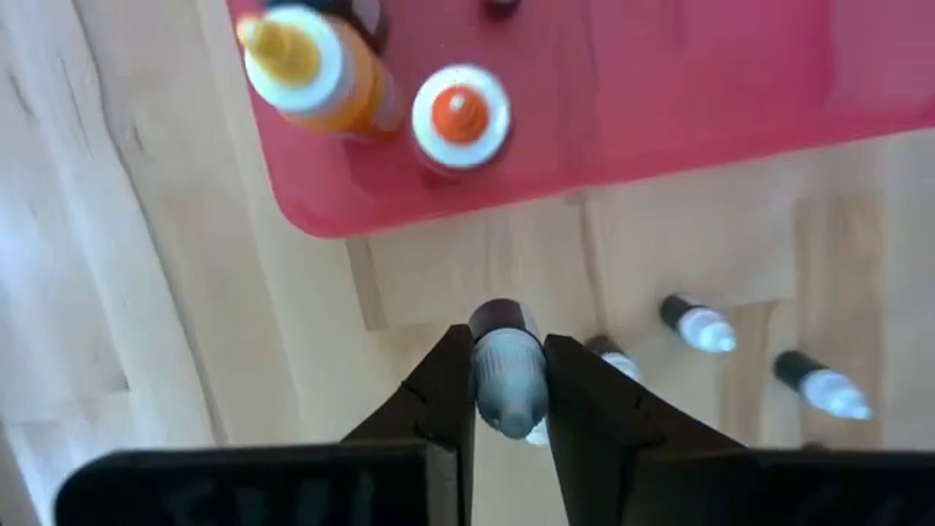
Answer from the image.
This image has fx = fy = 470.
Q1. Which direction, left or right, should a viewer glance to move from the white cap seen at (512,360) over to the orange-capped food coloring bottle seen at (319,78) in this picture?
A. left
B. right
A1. A

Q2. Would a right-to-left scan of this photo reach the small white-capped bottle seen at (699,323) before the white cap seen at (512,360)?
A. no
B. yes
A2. B

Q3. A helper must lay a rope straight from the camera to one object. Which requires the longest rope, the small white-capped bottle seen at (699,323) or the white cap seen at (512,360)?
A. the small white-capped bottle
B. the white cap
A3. A

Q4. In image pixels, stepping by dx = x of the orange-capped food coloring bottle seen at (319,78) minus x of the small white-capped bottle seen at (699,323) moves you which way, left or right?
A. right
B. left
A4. B

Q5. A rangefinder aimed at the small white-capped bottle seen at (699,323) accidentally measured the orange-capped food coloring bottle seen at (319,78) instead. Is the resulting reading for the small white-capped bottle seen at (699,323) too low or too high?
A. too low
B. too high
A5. A

